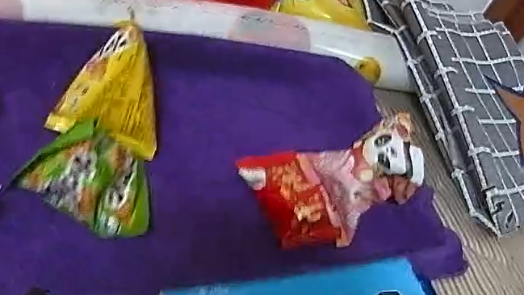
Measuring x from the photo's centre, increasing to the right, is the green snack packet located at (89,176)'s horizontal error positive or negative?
negative

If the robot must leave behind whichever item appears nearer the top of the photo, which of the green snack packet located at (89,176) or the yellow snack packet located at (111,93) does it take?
the green snack packet

